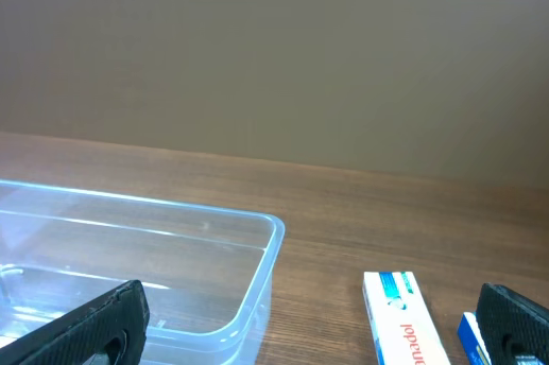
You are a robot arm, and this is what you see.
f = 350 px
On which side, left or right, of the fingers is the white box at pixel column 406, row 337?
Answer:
right
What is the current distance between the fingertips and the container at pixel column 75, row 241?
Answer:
33.6 cm
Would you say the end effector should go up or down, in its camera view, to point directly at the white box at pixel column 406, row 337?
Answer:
down
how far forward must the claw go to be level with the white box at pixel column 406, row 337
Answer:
13.1 cm
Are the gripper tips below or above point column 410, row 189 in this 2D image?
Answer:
below
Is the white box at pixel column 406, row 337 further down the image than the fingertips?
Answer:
yes
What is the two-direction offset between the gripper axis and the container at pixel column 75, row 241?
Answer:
23.9 cm left; 12.6 cm down
